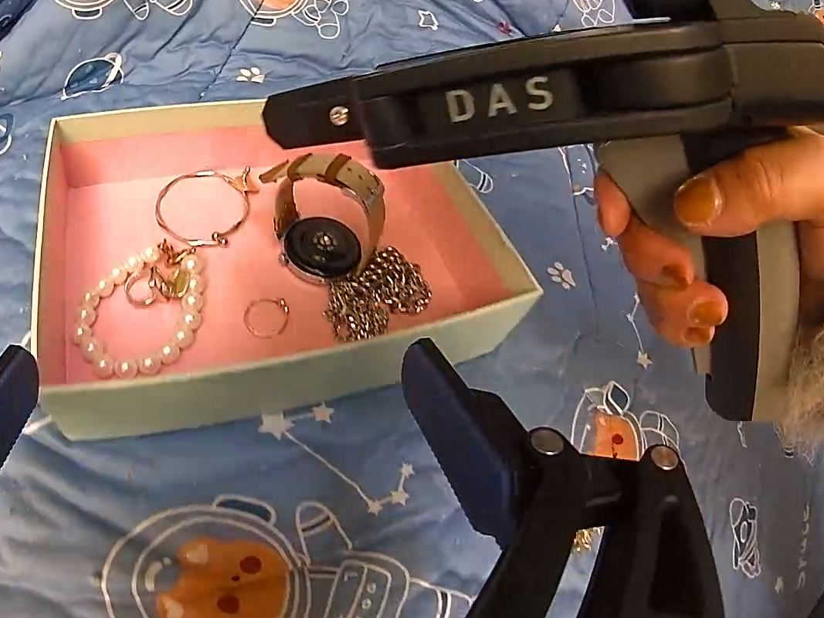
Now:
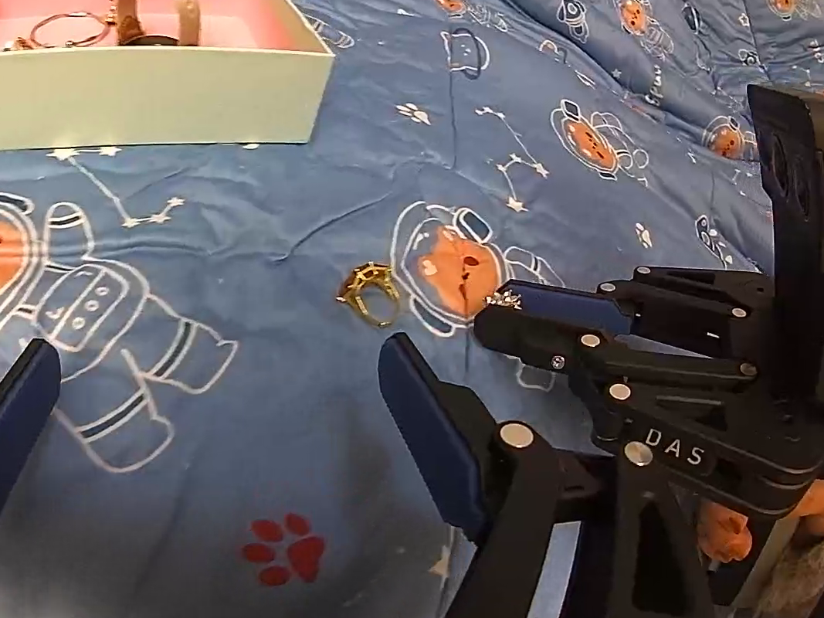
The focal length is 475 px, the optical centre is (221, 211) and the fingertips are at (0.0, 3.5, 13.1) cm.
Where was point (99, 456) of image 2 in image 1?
out of view
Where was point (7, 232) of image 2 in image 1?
[262, 552]
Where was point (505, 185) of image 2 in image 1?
[634, 336]
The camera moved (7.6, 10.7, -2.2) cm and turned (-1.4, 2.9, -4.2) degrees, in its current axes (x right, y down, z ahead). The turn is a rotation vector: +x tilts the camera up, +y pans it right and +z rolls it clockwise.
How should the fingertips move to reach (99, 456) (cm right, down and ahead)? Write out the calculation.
In image 1: out of view, so can't triangulate
Depth ≈ 11.1 cm
Right of the camera ≈ -3.2 cm
Down from the camera ≈ 6.5 cm
Offset = (right, down, depth) - fingertips = (-3.2, 6.5, 11.1) - (0.0, 3.5, 13.1) = (-3.2, 3.0, -2.0) cm
Is that point where the fingertips would close? no
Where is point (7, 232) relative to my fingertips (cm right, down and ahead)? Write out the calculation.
In image 1: (262, 552)
Lens distortion: too large to triangulate
Depth ≈ 16.0 cm
Right of the camera ≈ -7.8 cm
Down from the camera ≈ 0.7 cm
Offset = (right, down, depth) - fingertips = (-7.8, 0.7, 16.0) - (0.0, 3.5, 13.1) = (-7.8, -2.8, 2.9) cm
Is that point where the fingertips would close? no
